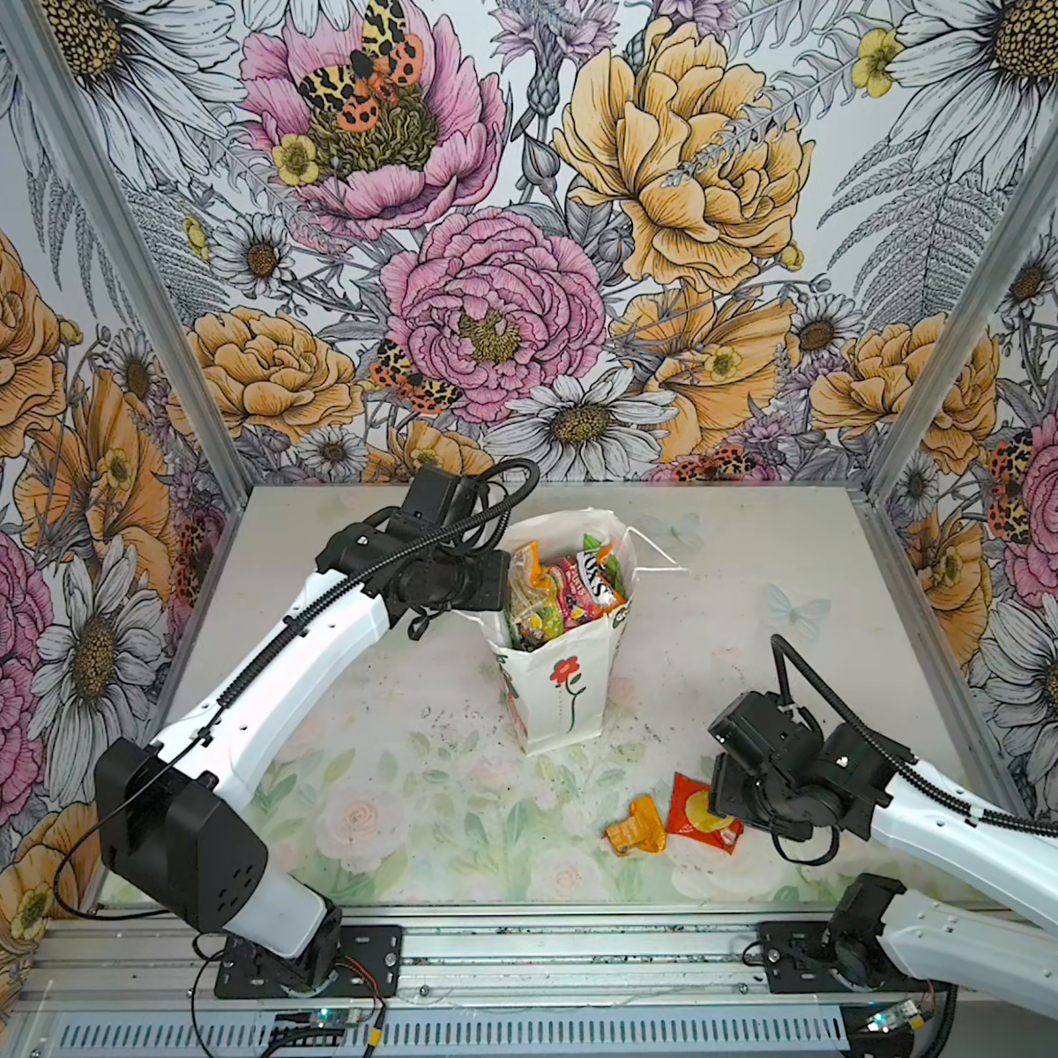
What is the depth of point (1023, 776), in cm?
92.7
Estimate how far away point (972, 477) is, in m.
1.03
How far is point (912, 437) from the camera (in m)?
1.17
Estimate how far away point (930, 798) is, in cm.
51.7
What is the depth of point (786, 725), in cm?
62.5
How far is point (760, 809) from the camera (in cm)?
68.8
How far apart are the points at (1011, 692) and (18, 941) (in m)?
1.27
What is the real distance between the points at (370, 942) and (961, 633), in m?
0.96
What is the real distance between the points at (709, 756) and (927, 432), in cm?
68.3
